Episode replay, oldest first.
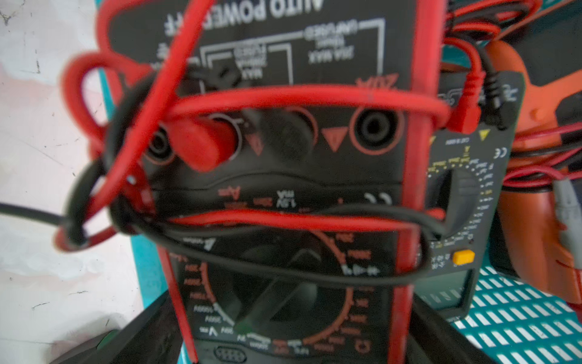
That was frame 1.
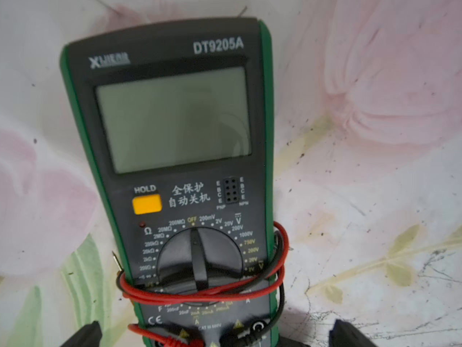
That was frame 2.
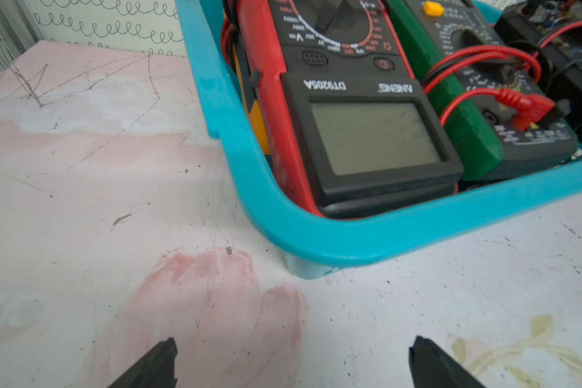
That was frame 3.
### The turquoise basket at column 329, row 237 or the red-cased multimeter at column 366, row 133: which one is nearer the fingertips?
the turquoise basket

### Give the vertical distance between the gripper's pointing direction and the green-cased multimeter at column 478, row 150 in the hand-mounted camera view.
up: 59 millimetres

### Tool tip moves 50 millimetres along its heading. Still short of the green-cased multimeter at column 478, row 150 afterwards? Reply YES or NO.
YES

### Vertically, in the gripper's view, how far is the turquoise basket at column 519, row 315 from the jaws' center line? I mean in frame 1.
down: 79 millimetres

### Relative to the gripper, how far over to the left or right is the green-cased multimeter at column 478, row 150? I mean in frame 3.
right: 90 millimetres

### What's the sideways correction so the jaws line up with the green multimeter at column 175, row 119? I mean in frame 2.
left: 18 millimetres

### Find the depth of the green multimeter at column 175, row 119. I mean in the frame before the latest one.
around 106 millimetres

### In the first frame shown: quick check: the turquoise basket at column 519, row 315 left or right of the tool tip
right

